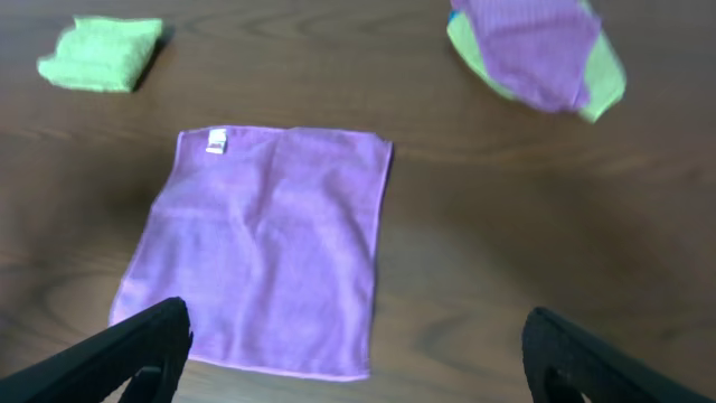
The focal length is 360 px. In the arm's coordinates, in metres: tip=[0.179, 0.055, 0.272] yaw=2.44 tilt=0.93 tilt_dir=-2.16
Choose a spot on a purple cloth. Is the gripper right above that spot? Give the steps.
Purple cloth: pixel (257, 244)
Where the gripper would land: (397, 377)
Error right in the image ≈ -0.152 m
Error up in the image ≈ 0.136 m
Image right, in the arm's axes = (cos(yaw), sin(yaw)) = (cos(2.44), sin(2.44)) = (-0.764, 0.645)
Image up, in the arm's axes = (-sin(yaw), cos(yaw)) = (-0.645, -0.764)
Move = error right · image right + error up · image up = -0.152 · (-0.764, 0.645) + 0.136 · (-0.645, -0.764) = (0.028, -0.202) m
New position = tip + move = (0.179, 0.055) + (0.028, -0.202) = (0.207, -0.147) m
Distance to move = √(0.028² + (-0.202)²) = 0.204 m
Lined up (within 0.02 m)? 0.204 ≥ 0.02, so no
